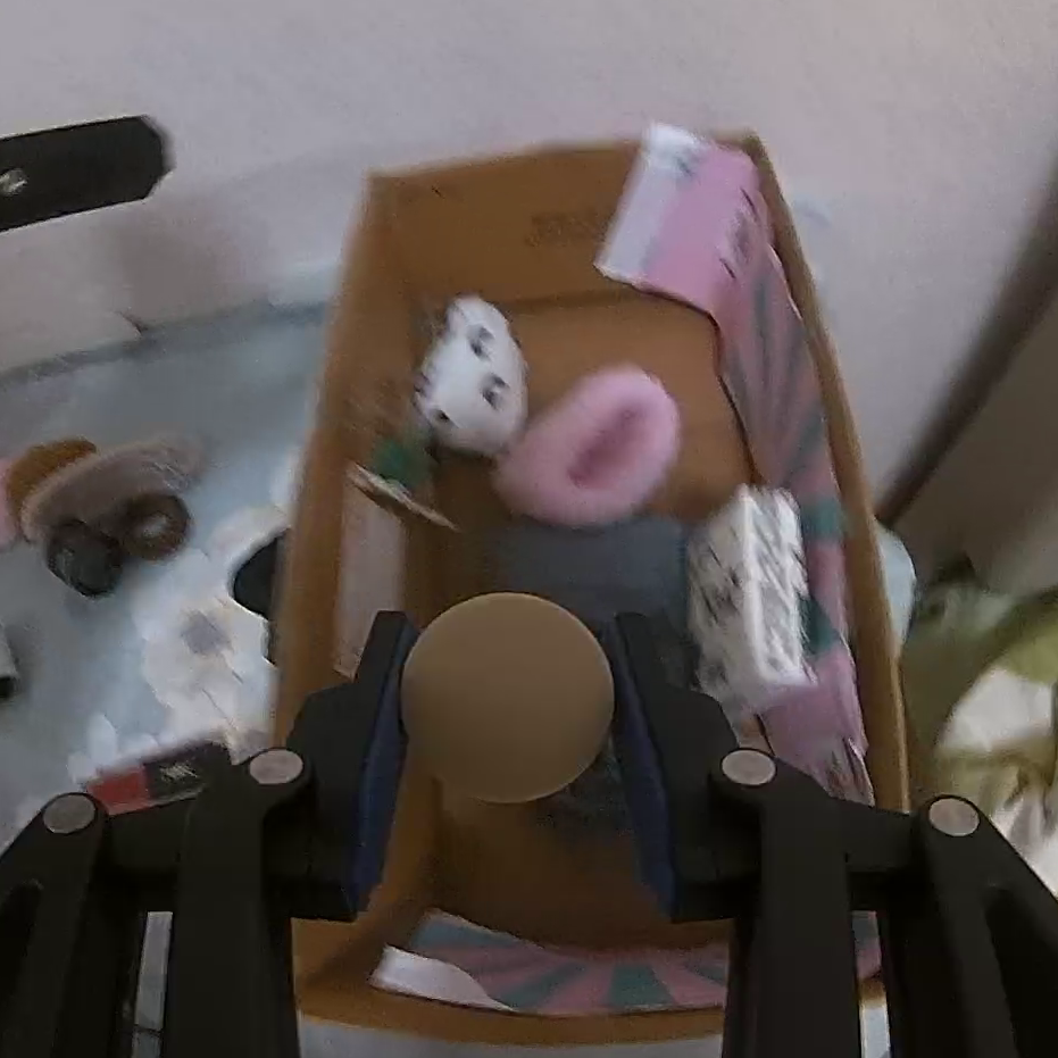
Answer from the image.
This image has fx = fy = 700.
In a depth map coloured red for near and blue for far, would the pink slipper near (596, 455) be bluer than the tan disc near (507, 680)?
yes
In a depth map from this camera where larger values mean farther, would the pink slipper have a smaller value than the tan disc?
no
